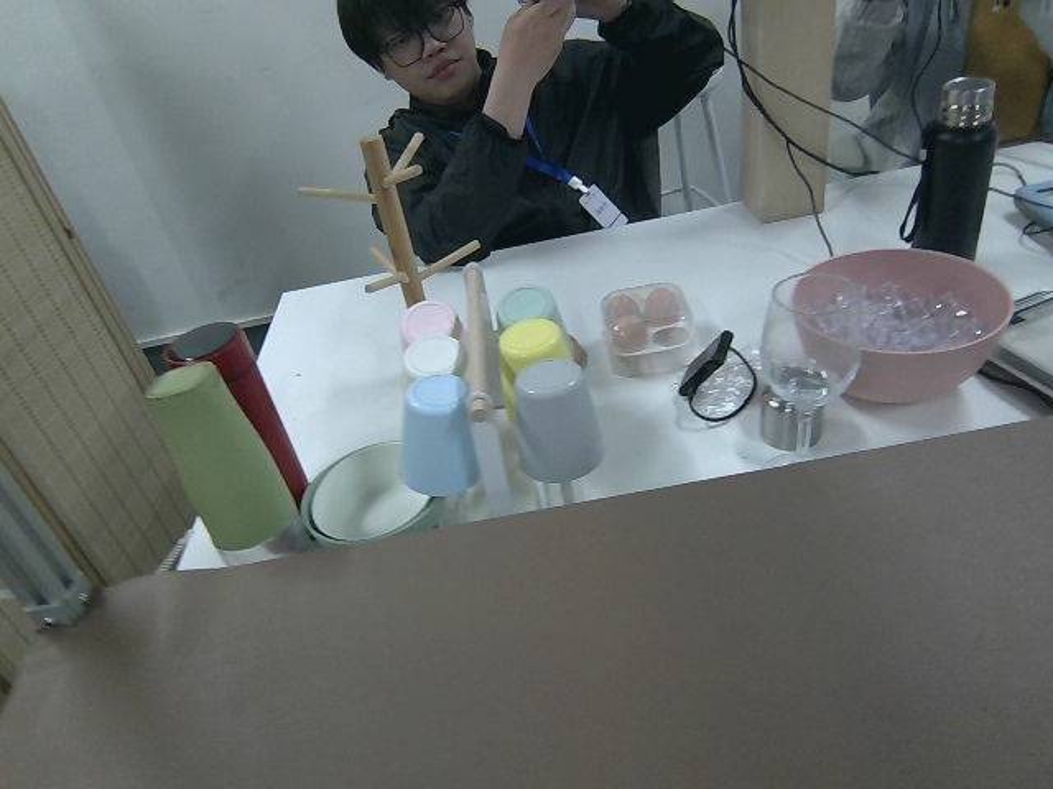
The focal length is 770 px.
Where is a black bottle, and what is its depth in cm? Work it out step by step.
Pixel: (960, 140)
Opposite edges: (926, 158), (988, 171)
Span in pixels = sqrt((988 - 926)^2 + (171 - 158)^2) = 63 px
Actual span: about 6.4 cm
Distance from the camera = focal length * actual span / span in pixels = 770 * 6.4 / 63 = 78.2 cm
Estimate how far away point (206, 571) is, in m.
0.580
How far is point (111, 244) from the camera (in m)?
2.303
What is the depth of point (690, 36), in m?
1.162
